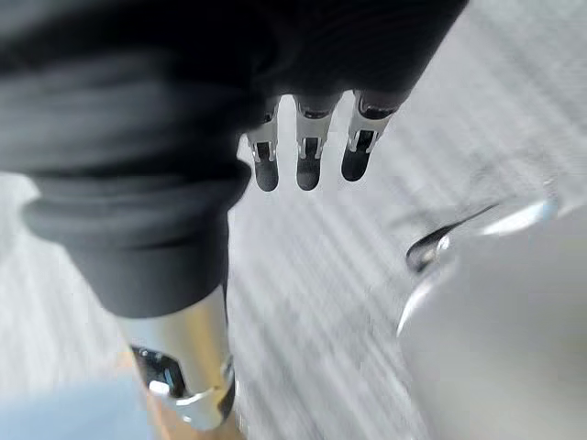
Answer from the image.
[request] The grey floor at (367,302) — depth?
[reply] Estimated at 54.9 cm.
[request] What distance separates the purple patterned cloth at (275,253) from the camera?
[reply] No purple patterned cloth in view, so I can't say.
